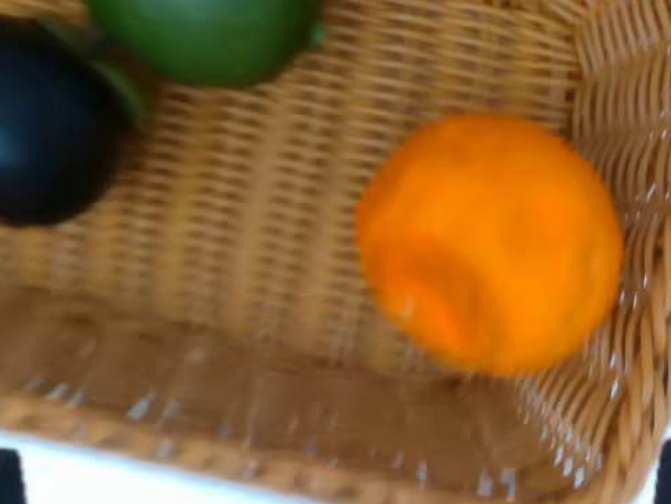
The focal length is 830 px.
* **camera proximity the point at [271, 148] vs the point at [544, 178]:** point at [544, 178]
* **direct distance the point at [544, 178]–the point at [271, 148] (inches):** 4.2
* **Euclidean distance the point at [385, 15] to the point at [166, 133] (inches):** 3.5
